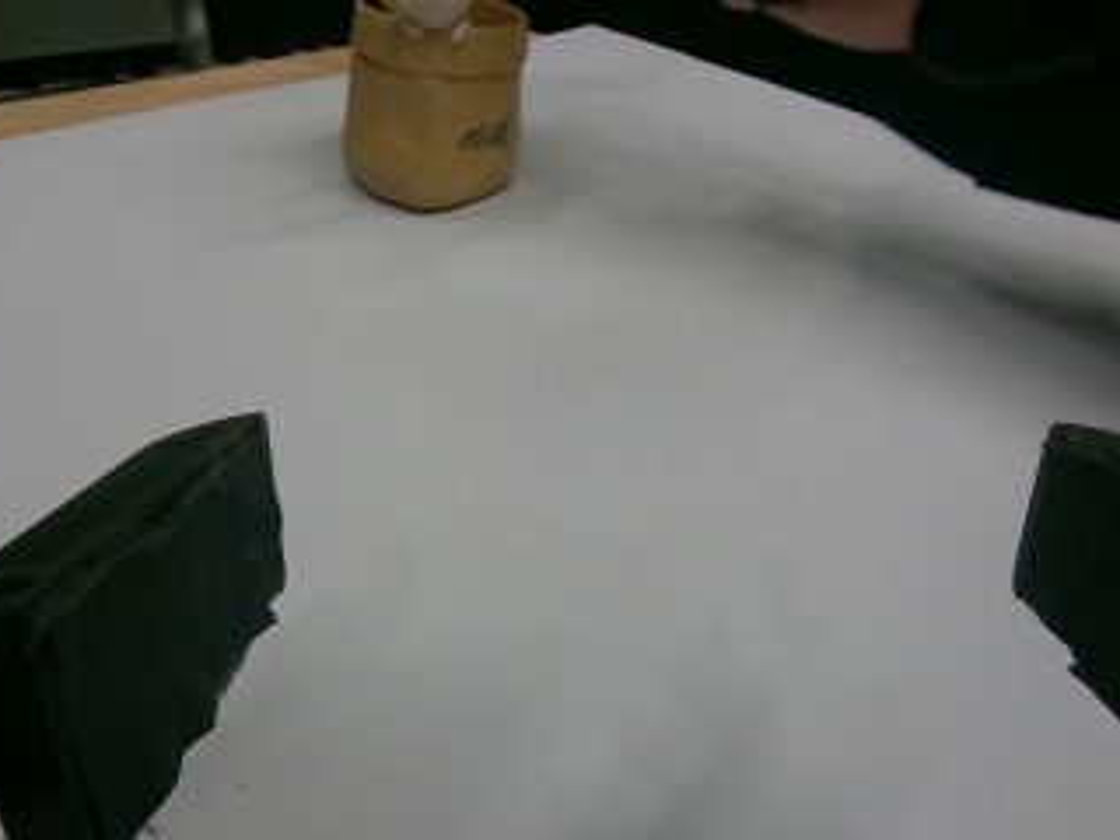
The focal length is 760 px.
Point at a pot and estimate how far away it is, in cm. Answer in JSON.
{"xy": [435, 106], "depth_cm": 32.0}
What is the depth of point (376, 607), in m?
0.184
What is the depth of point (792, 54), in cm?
61.0
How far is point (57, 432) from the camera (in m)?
0.212
